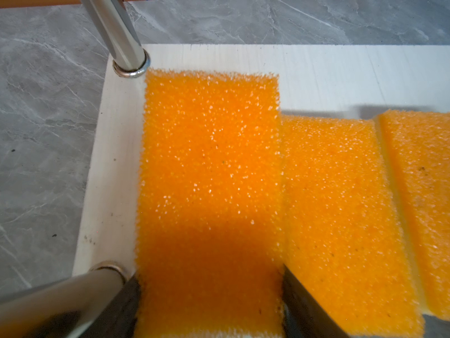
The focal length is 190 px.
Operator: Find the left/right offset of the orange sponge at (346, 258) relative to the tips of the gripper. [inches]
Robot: right: 2.9 in
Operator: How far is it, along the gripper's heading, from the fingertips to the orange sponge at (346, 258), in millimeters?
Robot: approx. 8 mm
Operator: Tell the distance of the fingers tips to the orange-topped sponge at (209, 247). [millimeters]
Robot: approx. 22 mm
